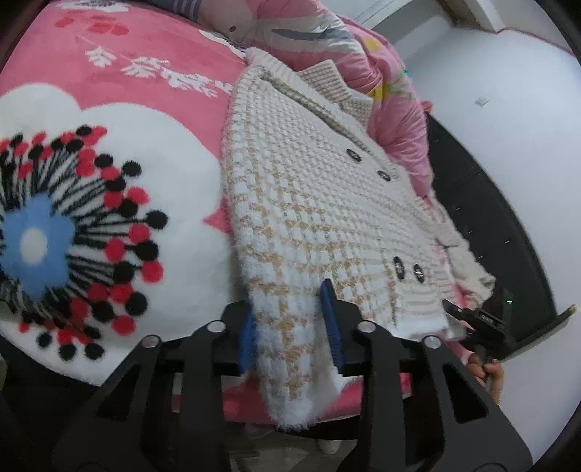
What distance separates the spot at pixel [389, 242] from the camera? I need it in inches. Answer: 9.2
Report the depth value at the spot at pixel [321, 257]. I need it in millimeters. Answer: 133
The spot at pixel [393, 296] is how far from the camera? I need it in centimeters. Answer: 17.8
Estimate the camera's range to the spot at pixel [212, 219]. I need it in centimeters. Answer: 11.2
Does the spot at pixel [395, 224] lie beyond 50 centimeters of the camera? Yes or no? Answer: No.
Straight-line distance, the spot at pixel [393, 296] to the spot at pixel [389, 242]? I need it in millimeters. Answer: 74
